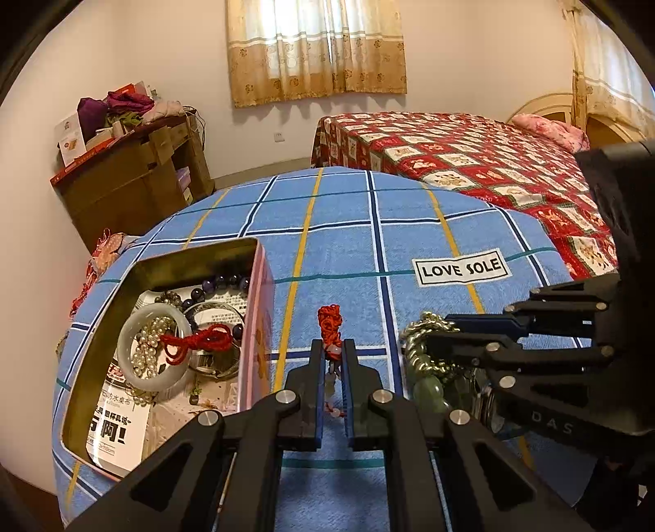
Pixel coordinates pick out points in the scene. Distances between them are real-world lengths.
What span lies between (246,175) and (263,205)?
6.610 ft

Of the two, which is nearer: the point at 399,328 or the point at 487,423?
the point at 487,423

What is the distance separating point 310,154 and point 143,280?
2.194 meters

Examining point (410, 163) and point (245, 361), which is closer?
point (245, 361)

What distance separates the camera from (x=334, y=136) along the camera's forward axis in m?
0.982

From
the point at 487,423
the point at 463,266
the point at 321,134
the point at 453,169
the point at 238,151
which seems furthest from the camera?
the point at 238,151

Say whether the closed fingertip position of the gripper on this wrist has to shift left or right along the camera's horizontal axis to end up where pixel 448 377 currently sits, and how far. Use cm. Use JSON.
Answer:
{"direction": "right", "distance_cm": 7.2}

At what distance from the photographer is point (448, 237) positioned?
24.5 centimetres

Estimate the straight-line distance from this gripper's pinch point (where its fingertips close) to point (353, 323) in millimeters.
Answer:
61

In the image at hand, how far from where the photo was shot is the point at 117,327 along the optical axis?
167mm

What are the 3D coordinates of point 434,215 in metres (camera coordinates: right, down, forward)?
(0.123, -0.078, 0.273)

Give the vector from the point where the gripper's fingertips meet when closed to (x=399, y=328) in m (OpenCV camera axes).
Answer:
(0.052, 0.000, 0.050)

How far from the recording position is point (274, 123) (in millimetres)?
1790

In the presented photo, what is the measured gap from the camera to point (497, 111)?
5.502 feet

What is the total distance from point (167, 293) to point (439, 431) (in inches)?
9.83

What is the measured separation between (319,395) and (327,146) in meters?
1.282

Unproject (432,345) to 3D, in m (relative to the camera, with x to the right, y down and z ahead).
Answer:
(0.061, 0.038, 0.139)

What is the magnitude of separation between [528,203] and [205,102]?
221.2 cm

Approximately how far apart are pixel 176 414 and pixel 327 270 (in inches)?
6.98

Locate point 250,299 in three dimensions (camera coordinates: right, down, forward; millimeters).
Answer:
(-50, 11, 152)

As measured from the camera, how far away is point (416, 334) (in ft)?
0.504

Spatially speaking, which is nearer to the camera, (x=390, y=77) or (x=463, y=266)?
(x=463, y=266)

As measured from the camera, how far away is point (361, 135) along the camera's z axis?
0.695 m

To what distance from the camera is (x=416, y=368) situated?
0.142m

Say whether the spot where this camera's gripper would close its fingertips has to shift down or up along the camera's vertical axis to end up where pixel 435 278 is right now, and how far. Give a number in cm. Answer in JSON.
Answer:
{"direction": "up", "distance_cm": 3.8}

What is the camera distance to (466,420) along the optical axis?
0.062m

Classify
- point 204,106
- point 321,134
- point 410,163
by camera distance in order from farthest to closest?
point 204,106, point 321,134, point 410,163
